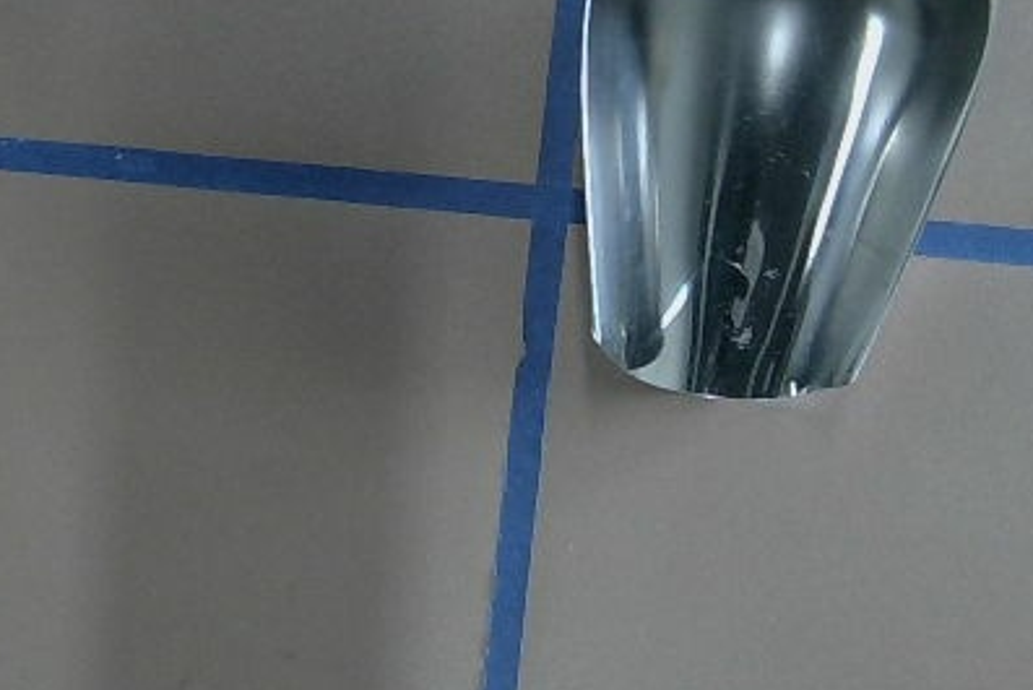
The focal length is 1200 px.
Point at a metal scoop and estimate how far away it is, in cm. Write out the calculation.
Pixel: (781, 118)
Opposite edges: (584, 49), (984, 49)
Size in the image = 984 - 584 = 400 px
Physical size ≈ 9.6 cm
Distance from the camera = focal length · physical size / size in the image = 1200 · 9.6 / 400 = 28.8 cm
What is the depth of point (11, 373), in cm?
35.8
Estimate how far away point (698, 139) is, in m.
0.307
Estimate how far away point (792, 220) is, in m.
0.307
